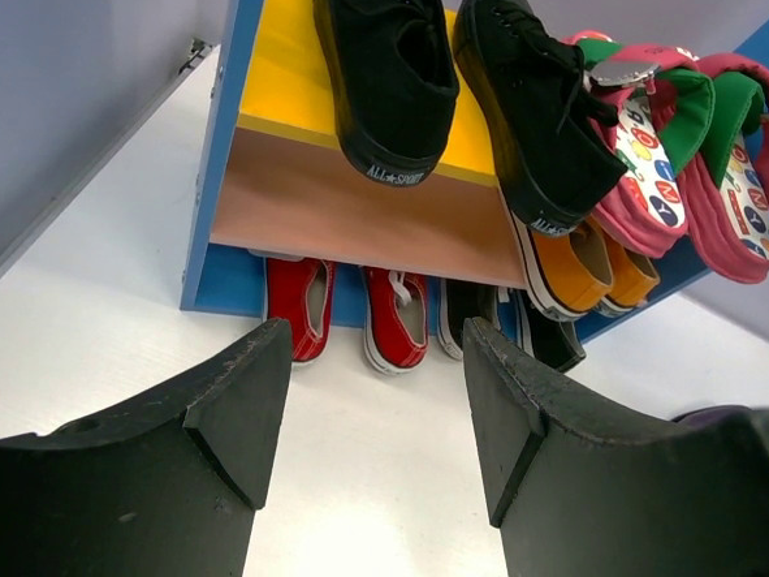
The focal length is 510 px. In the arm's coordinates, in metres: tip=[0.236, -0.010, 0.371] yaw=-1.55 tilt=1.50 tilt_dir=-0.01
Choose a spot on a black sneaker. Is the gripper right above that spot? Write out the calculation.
Black sneaker: pixel (380, 16)
Where the gripper would land: (214, 520)
Offset right in the image ~ 0.008 m
Offset up in the image ~ 0.218 m
Image right, in the arm's axes = (cos(yaw), sin(yaw)) = (cos(-1.55), sin(-1.55)) = (0.021, -1.000)
Image up, in the arm's axes = (-sin(yaw), cos(yaw)) = (1.000, 0.021)
Move = offset right * image right + offset up * image up = 0.008 * (0.021, -1.000) + 0.218 * (1.000, 0.021) = (0.218, -0.003) m
Goal = tip + move = (0.236, -0.010) + (0.218, -0.003) = (0.454, -0.013) m
Length of the move = sqrt(0.218**2 + (-0.003)**2) = 0.218 m
Lined up (within 0.02 m)? 0.218 >= 0.02, so no
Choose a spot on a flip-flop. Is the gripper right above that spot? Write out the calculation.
Flip-flop: pixel (729, 192)
Where the gripper would land: (214, 520)
Offset right in the image ~ 0.334 m
Offset up in the image ~ 0.223 m
Image right, in the arm's axes = (cos(yaw), sin(yaw)) = (cos(-1.55), sin(-1.55)) = (0.021, -1.000)
Image up, in the arm's axes = (-sin(yaw), cos(yaw)) = (1.000, 0.021)
Move = offset right * image right + offset up * image up = 0.334 * (0.021, -1.000) + 0.223 * (1.000, 0.021) = (0.230, -0.329) m
Goal = tip + move = (0.236, -0.010) + (0.230, -0.329) = (0.466, -0.339) m
Length of the move = sqrt(0.230**2 + (-0.329)**2) = 0.401 m
Lined up (within 0.02 m)? 0.401 >= 0.02, so no
